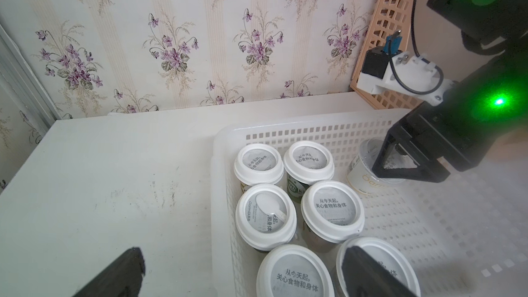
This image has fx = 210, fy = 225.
> Which way is the yogurt cup near (295, 288), left or right of the gripper jaws?
right
> Which way is the white perforated basket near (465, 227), left or right of the gripper jaws?
right
> how much further does the gripper need to advance to be level with the yogurt cup near (295, 288)
5.3 centimetres
> Can you tell how far the white perforated basket is from the camera?
27.9 centimetres
